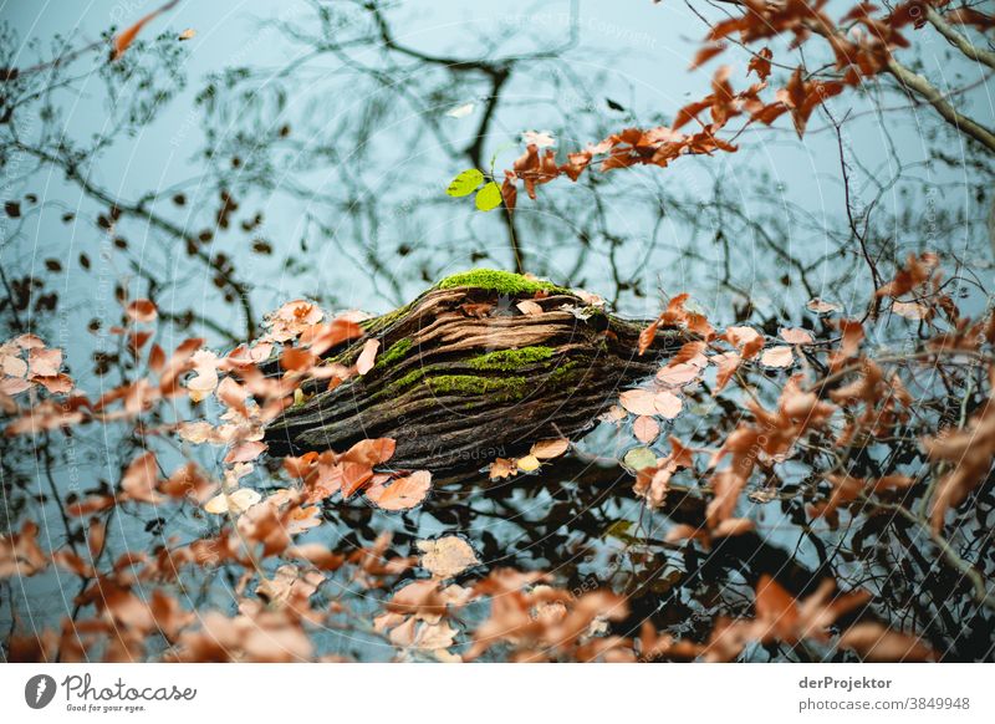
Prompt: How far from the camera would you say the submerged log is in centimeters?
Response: Close to 83.5 cm.

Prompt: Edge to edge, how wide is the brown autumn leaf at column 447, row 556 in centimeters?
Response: 4.5 cm

